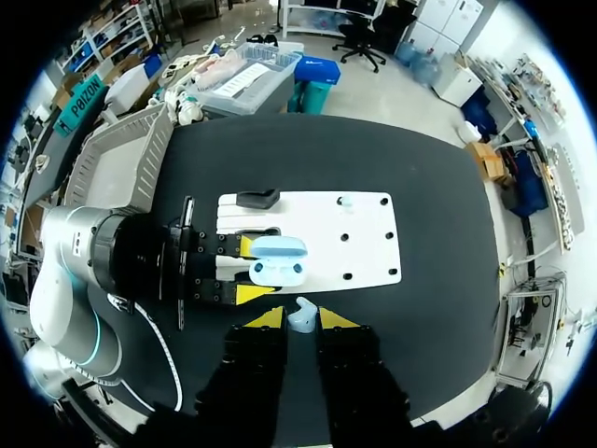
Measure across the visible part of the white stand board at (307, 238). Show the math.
Real size ≈ 15.8 cm
Endpoints: (306, 191), (310, 291)
Apparent size = √((310 − 306)² + (291 − 191)²) = 100 px
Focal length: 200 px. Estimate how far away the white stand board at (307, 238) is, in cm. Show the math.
Depth = focal length × real size / apparent size = 200 × 15.8 / 100 = 31.6 cm
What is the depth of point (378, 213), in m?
0.319
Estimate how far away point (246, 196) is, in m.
0.280
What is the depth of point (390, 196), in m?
0.336
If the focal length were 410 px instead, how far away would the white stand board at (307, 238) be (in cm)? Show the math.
Depth = focal length × real size / apparent size = 410 × 15.8 / 100 = 64.8 cm
